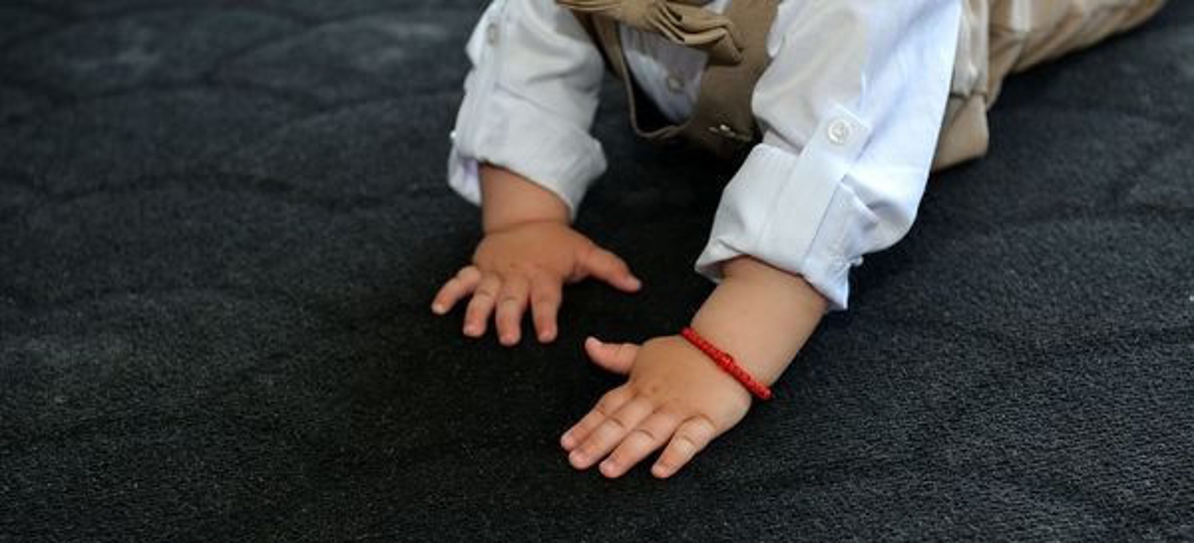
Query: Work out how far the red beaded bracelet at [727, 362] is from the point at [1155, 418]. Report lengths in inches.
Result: Best guess: 6.7 in.
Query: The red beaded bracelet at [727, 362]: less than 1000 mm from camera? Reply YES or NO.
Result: YES
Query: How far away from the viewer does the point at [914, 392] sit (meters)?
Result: 0.802 m or so.
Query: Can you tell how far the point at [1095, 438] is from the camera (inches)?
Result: Looks like 30.3 in.
